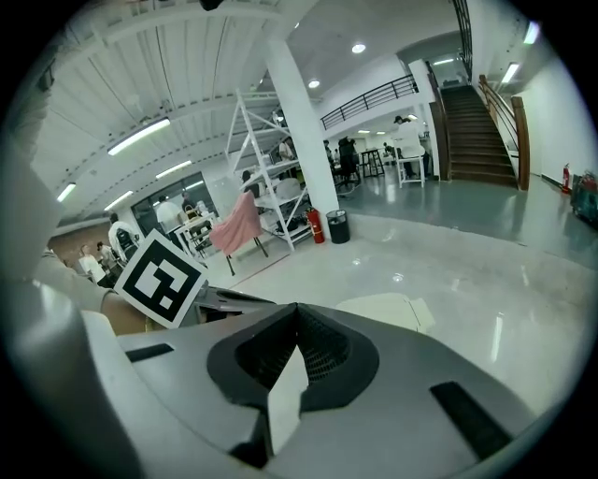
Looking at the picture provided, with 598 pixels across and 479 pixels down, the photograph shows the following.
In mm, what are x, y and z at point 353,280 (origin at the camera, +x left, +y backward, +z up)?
(-421, -1019, -336)

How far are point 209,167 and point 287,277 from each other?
16.109 ft

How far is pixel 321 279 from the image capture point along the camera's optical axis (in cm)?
114.7

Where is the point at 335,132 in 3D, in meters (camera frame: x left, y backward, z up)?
(-2.005, -6.512, 5.638)

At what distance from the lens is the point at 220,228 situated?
1470mm

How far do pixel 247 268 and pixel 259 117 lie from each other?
1736mm

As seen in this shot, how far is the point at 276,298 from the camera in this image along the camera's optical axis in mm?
1095

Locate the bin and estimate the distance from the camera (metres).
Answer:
[337, 227], 1.489 metres

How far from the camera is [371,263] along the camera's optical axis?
43.63 inches

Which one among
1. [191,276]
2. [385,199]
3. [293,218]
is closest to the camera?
[191,276]

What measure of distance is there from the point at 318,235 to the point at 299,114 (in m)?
1.36

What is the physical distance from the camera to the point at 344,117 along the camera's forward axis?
5.69m

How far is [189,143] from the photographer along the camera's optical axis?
285.5 cm

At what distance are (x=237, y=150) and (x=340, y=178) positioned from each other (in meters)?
2.40

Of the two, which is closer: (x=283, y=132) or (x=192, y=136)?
(x=283, y=132)

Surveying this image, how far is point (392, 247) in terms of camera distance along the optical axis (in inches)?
45.93

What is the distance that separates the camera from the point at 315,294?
40.24 inches

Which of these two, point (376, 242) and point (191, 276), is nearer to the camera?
point (191, 276)
